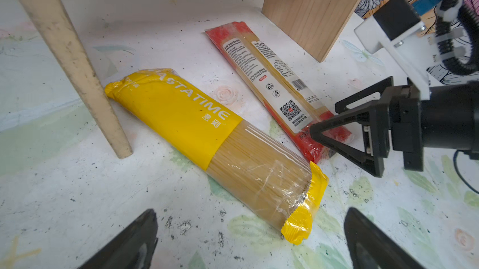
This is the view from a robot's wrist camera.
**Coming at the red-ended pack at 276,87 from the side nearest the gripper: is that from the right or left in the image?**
Left.

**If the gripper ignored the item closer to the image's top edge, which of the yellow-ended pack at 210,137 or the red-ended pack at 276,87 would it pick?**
The yellow-ended pack.

